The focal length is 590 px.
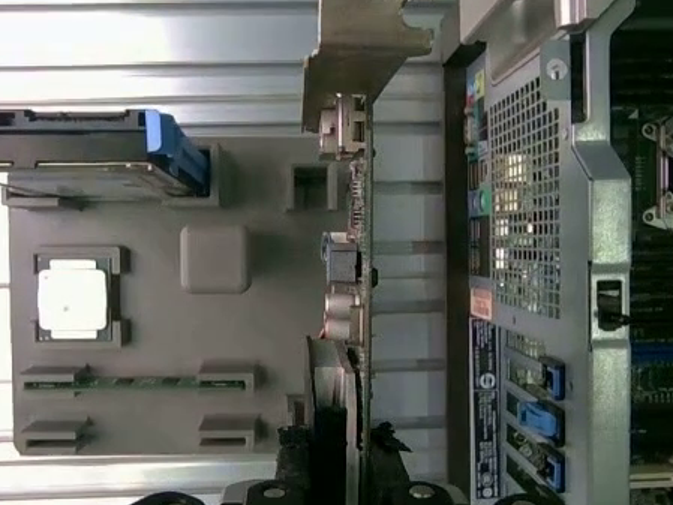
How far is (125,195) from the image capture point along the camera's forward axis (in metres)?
0.347

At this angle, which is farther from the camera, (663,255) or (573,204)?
(663,255)

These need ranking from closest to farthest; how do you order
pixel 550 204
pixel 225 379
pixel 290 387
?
pixel 550 204
pixel 225 379
pixel 290 387

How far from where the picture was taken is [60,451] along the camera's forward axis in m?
0.354

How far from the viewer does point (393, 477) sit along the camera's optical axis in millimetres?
124

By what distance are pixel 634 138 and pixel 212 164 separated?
0.270 meters

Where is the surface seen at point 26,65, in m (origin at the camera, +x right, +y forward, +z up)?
(-0.205, 0.381, 0.124)

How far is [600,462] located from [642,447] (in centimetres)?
19.2

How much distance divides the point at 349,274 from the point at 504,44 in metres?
0.241

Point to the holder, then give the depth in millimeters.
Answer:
[155, 402], 379 millimeters

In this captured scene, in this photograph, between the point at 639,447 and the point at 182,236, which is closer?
the point at 182,236

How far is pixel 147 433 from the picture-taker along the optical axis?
0.380 meters

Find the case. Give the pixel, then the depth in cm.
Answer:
[537, 201], 28.5 cm

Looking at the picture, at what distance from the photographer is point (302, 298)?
389mm

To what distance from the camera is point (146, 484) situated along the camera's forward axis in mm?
387

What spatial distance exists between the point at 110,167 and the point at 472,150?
22.3 centimetres

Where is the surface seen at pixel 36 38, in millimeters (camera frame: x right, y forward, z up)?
(-198, 381, 142)

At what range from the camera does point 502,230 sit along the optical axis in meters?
0.328

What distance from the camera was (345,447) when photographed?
137mm

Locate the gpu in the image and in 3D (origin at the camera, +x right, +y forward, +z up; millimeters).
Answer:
[351,289], at (4, 152, -10)
